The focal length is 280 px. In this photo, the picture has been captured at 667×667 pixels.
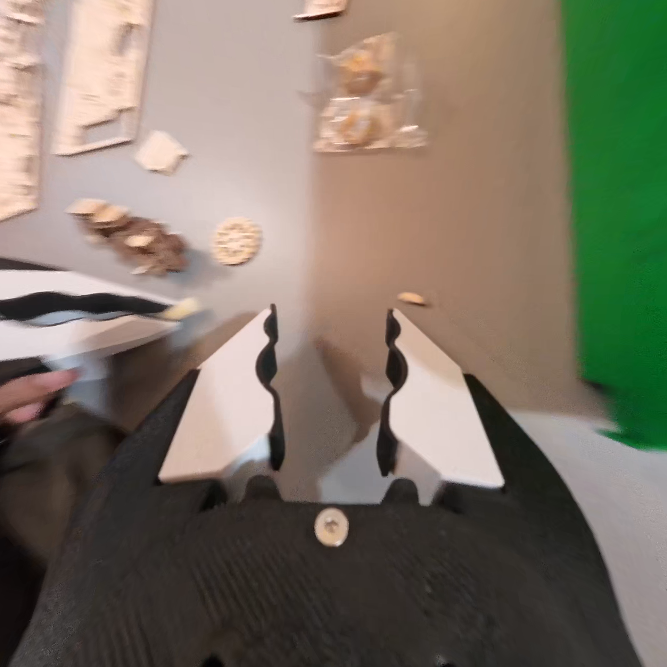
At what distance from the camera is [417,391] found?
8.3 centimetres

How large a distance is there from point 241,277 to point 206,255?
3.5 cm

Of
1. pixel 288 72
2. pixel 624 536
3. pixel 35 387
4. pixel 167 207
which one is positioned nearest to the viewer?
pixel 624 536

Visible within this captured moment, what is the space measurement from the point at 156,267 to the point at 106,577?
183 mm

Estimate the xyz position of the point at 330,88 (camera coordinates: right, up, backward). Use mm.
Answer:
(-2, 160, -183)

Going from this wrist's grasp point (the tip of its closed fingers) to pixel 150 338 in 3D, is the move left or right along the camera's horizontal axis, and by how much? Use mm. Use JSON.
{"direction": "left", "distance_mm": 117}

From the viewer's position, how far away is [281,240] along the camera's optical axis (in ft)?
0.598

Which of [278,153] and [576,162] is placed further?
[278,153]

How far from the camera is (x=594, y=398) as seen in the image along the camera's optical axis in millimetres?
124

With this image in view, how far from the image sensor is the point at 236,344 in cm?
10.3

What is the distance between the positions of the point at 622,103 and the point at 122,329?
244 millimetres

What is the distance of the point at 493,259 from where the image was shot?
14.3 cm

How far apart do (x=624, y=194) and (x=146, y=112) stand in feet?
1.043

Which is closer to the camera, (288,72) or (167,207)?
(288,72)

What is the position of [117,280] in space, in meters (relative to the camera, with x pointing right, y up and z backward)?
(-0.173, 0.042, -0.223)

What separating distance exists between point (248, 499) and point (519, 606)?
48 millimetres

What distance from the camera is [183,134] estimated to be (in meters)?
0.218

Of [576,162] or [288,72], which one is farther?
[288,72]

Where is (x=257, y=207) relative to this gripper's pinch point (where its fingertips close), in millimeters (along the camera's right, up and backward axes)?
(-52, 71, -38)

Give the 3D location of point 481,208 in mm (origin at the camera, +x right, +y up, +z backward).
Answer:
(78, 66, -148)

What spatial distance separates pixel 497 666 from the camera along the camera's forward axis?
3.7 cm

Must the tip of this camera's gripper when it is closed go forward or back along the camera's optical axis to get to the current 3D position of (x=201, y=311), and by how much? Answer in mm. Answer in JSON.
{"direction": "forward", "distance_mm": 43}

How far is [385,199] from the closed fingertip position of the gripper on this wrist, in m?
0.072

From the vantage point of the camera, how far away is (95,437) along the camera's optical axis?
210 mm

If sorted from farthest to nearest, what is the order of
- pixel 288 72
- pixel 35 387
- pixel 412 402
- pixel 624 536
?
pixel 288 72 > pixel 35 387 > pixel 624 536 > pixel 412 402

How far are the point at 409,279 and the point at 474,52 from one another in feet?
0.438

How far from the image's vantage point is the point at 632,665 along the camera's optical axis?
0.039 meters
